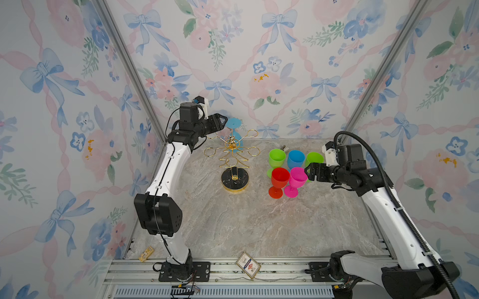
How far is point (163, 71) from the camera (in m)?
0.918
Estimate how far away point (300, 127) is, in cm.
120.2
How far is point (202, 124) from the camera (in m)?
0.688
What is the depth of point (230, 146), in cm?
80.8
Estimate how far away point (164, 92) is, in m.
1.001
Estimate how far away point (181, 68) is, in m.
0.906
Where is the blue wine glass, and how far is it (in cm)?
(295, 158), 93.0 cm
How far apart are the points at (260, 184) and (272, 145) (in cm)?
30.4
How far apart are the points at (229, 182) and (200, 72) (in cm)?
58.0
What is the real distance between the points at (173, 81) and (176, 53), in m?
0.145
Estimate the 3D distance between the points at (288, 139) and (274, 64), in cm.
50.1
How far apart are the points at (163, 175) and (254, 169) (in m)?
0.658
